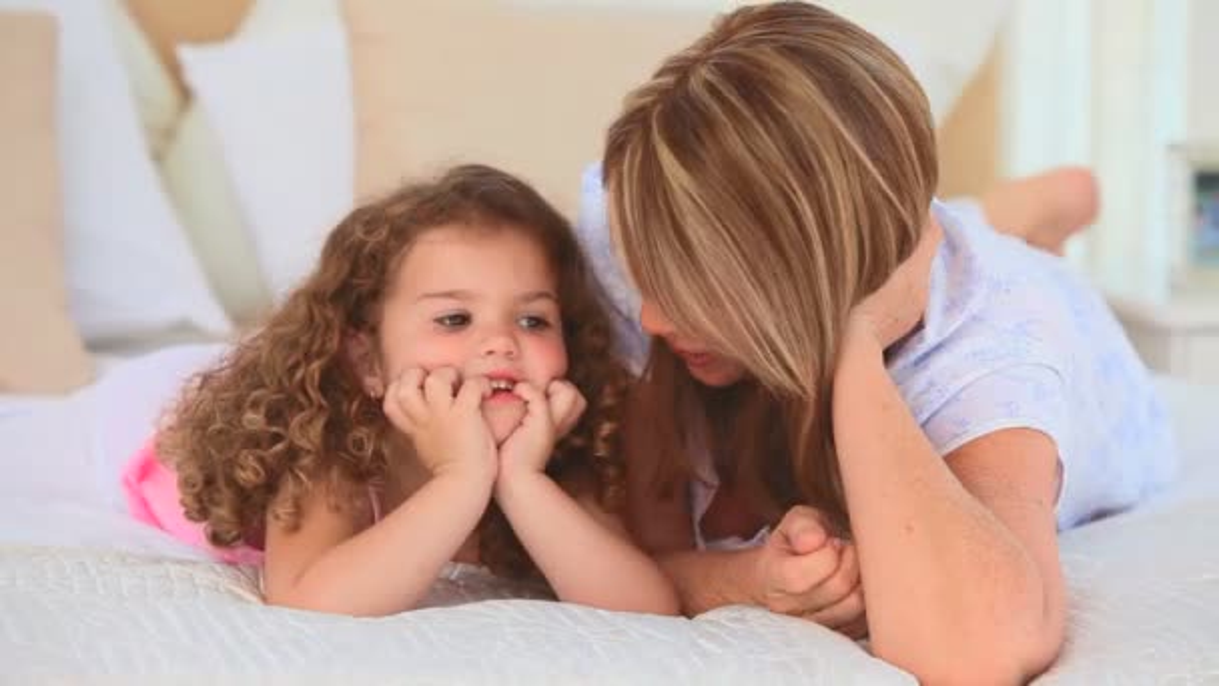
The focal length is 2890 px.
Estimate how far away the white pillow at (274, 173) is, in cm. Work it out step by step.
Edge pixels: (240, 32), (300, 278)
Physical size ≈ 22.1 cm
Size in pixels = √((300 − 240)² + (278 − 32)²) = 253 px
Distance = focal length × physical size / size in pixels = 2890 × 22.1 / 253 = 252.4 cm
